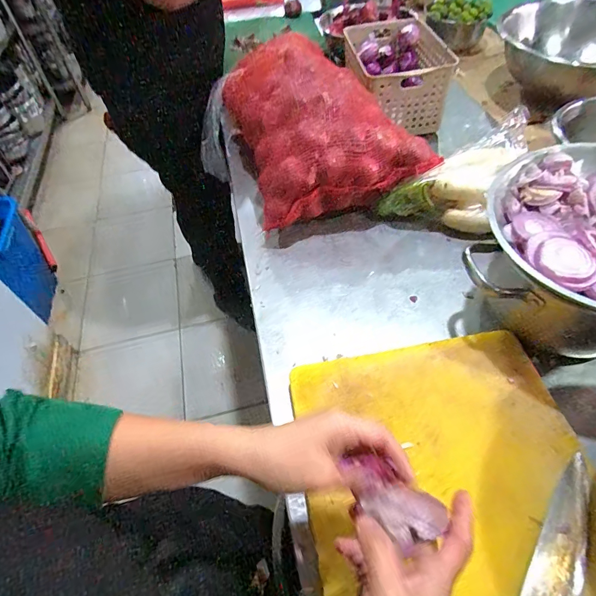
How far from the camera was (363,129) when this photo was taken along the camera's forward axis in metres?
0.632

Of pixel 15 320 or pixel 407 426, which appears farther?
pixel 15 320

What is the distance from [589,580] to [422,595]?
216mm

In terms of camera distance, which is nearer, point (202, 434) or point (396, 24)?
point (202, 434)

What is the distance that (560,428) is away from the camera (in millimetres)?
441

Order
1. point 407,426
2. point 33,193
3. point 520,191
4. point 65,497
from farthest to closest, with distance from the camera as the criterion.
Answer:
point 33,193, point 520,191, point 407,426, point 65,497

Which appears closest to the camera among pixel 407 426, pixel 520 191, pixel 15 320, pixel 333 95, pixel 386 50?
pixel 407 426

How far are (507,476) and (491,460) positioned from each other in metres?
0.020

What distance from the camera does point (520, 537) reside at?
1.238 ft

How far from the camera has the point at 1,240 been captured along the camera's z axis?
4.875 ft

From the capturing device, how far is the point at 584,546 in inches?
14.72

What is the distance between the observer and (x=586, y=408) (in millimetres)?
484

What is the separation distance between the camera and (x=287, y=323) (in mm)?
581

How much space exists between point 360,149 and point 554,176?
27.3 centimetres

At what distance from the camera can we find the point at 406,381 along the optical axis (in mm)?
482

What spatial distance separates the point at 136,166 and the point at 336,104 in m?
1.886

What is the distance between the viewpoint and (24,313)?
1.371 metres

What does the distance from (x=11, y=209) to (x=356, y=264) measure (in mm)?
1592

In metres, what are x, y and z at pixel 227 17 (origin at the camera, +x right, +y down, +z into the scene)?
(-0.251, -1.003, 1.406)

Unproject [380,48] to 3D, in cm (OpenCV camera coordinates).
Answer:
(19.4, -58.5, 92.2)

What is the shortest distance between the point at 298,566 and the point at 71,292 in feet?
6.020

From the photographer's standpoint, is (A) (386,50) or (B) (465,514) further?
(A) (386,50)

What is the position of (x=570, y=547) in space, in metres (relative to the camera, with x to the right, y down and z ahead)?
(0.258, 0.236, 0.372)
